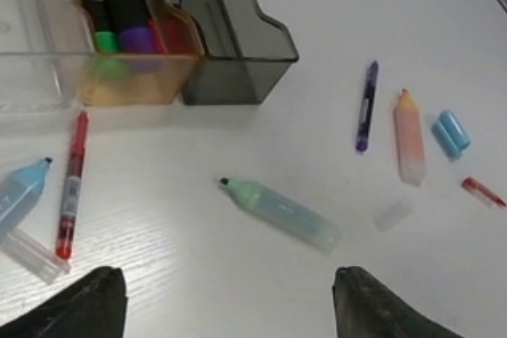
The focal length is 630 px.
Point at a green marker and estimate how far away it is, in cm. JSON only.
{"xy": [252, 196], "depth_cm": 47.1}
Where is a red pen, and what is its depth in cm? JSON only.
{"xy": [75, 168], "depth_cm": 42.6}
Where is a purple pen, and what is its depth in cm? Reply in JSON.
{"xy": [372, 69], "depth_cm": 61.1}
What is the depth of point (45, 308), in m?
0.113
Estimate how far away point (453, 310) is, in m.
0.513
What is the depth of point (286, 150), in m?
0.521
